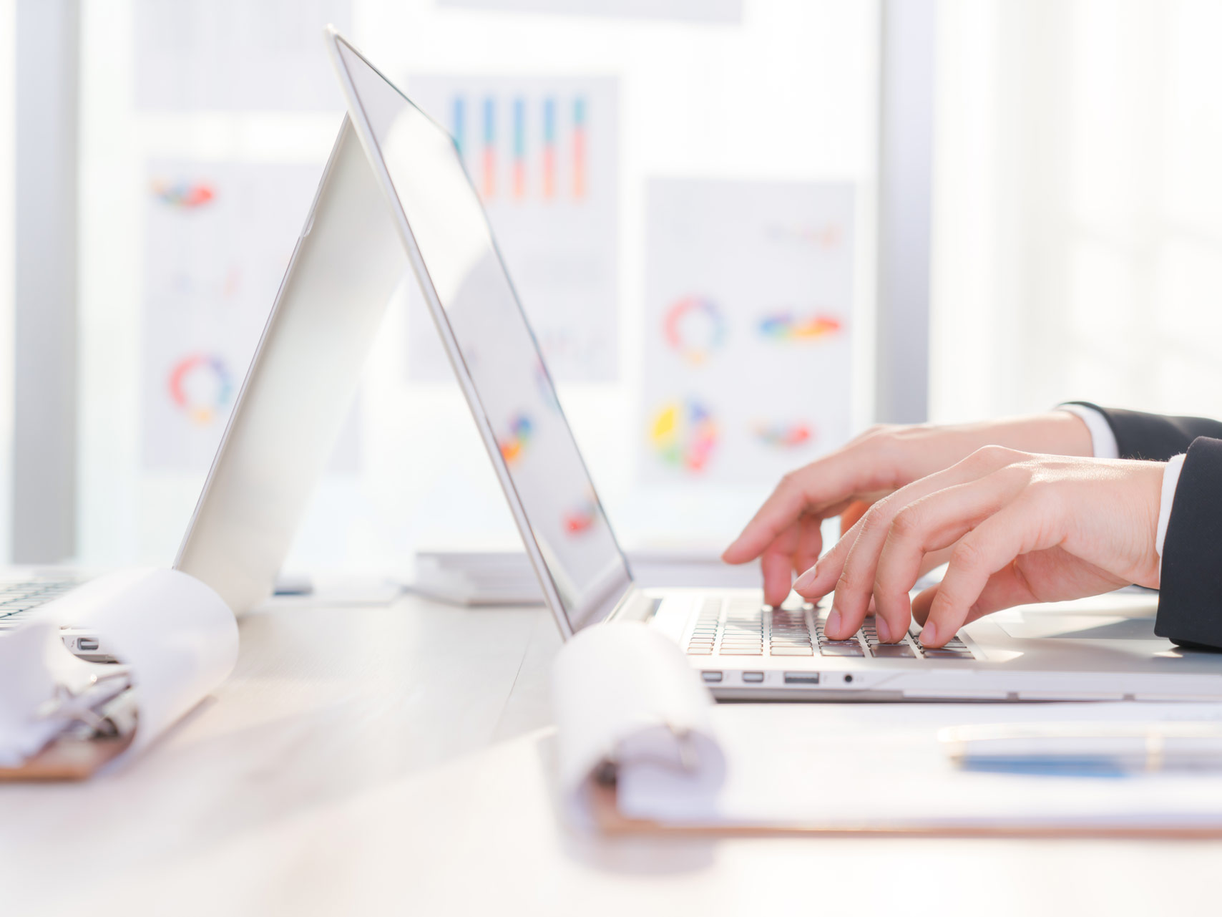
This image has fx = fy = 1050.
Input: Camera-wise, the document on wall near (209,293) or the laptop keyboard near (797,634), which is closer? Tell me briefly.
Output: The laptop keyboard is the nearer one.
Input: Which lies at a shorter distance from the camera: the laptop screen bezel near (456,356) or the spot at (766,201)? Tell me briefly.
Output: The laptop screen bezel near (456,356) is the nearer one.
Input: how much behind the white shirt cuff near (1167,500) is the spot at (172,351)
(Unit: inches) Tell me briefly.
Output: The spot at (172,351) is 24.2 inches farther back.
Input: What's the camera depth reading for the spot at (1219,113)? (Unit: inches) Tell me briefly.
Output: Somewhere near 39.9 inches.
Input: What depth would a depth sensor at the camera report for the spot at (410,52)? (Unit: inches) Tell me briefly.
Output: It's roughly 38.6 inches from the lens.
Input: From the laptop screen bezel near (456,356), how far is the document on wall near (209,293)? (Unit: inches) Tell me briefly.
Output: That's roughly 29.9 inches.
Input: How far does the laptop keyboard near (797,634) sit from the white shirt cuff near (1167,500)? (Unit: inches) Tell me briefly.
Output: It's about 5.5 inches.
